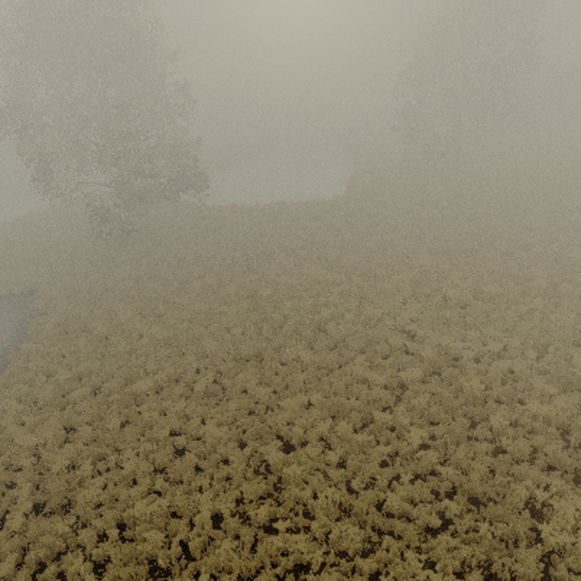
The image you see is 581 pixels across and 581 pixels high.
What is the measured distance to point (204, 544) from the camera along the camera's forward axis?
10607 millimetres

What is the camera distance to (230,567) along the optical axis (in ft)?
32.9

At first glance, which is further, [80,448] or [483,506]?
[80,448]

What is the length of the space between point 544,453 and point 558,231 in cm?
1688

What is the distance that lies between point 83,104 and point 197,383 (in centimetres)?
2726

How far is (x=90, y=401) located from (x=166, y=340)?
4642 mm

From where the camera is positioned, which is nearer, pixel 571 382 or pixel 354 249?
pixel 571 382

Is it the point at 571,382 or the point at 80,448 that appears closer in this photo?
the point at 80,448

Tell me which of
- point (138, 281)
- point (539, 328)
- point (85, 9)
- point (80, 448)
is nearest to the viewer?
point (80, 448)

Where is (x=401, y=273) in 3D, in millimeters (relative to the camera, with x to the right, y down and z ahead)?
(5409, -719, 23927)

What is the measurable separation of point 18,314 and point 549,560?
26329 mm

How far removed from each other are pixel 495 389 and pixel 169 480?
10.2 m

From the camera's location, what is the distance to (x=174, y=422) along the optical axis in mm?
14459

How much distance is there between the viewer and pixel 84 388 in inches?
652

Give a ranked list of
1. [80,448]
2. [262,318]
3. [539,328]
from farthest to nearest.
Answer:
[262,318]
[539,328]
[80,448]

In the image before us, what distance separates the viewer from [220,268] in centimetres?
2693

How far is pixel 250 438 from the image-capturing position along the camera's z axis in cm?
1361

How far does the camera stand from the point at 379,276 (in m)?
24.4
